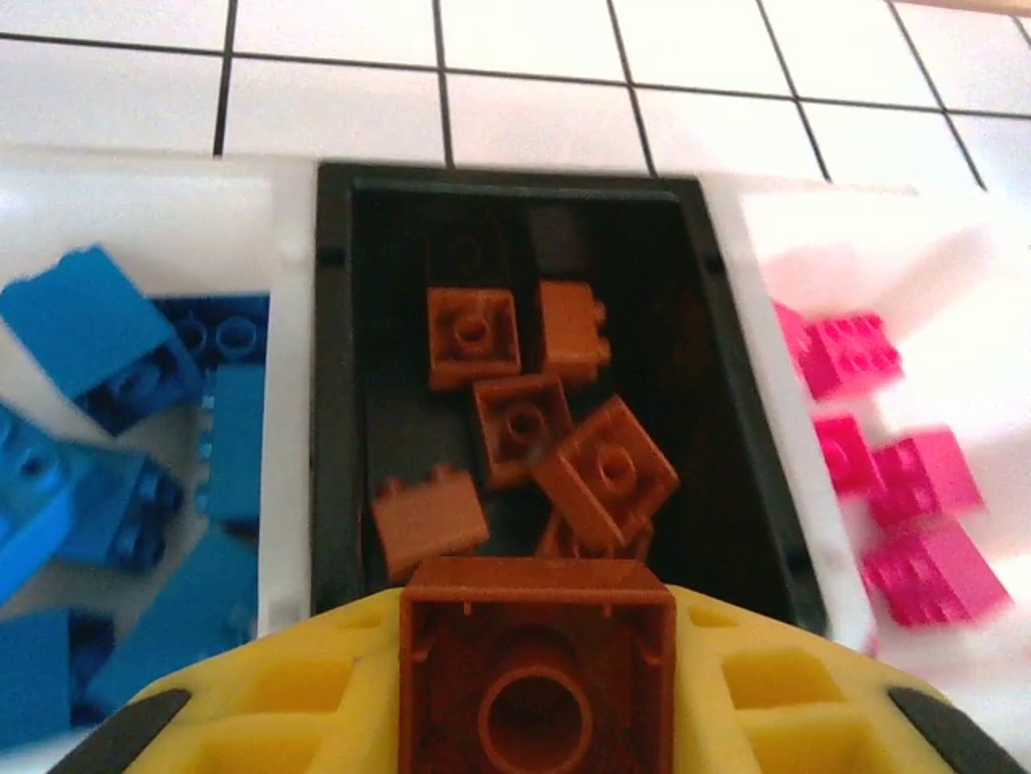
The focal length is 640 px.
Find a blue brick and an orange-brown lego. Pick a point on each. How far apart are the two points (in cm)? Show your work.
Blue brick: pixel (234, 395), depth ≈ 19.4 cm
Orange-brown lego: pixel (474, 334), depth ≈ 22.8 cm
Difference in the image plane ≈ 7.5 cm
Depth difference = 22.8 - 19.4 = 3.4 cm
Straight-line distance = √(difference in the image plane² + depth difference²) = √(7.5² + 3.4²) = 8.2 cm
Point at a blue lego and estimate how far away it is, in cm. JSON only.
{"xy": [108, 350], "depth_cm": 17.0}
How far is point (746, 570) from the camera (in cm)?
16.9
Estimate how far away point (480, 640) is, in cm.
7.8
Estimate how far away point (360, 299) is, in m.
0.173
